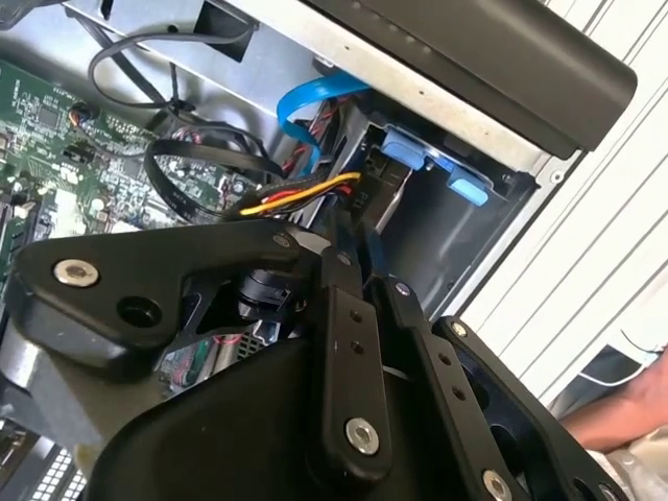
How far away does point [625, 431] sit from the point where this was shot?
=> roughly 63.8 cm
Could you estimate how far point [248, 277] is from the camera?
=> roughly 10.2 cm
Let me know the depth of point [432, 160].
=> roughly 18.4 cm
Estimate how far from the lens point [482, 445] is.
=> roughly 7.1 cm
